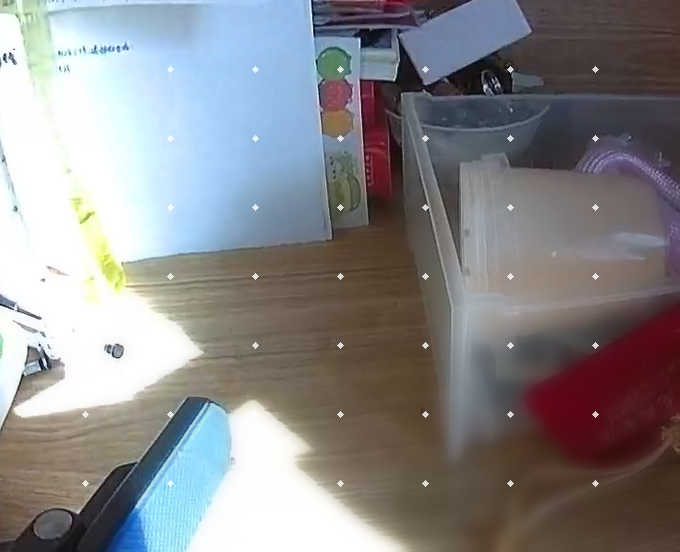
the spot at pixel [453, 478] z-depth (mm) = 199
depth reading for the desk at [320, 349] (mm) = 259
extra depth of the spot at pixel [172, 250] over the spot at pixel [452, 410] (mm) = 139
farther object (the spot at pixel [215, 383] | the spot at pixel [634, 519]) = spot at pixel [215, 383]
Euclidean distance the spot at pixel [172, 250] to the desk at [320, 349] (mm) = 121
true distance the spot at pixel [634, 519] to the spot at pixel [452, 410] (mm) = 77
